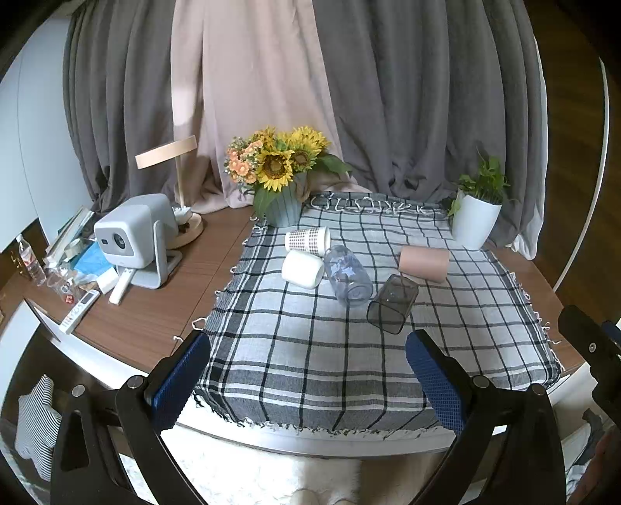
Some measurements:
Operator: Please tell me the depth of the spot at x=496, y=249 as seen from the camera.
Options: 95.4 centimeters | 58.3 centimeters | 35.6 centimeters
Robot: 58.3 centimeters
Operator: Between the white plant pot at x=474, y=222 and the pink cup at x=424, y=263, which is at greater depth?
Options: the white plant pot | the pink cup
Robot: the white plant pot
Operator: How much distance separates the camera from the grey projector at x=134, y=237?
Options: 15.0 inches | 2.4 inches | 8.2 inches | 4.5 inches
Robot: 15.0 inches
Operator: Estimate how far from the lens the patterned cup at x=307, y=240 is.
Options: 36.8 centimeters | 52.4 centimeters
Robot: 52.4 centimeters
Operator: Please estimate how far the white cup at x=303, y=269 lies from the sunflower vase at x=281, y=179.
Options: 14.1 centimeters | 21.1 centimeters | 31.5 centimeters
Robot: 21.1 centimeters
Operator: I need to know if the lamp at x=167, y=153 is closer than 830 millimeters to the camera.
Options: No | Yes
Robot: Yes
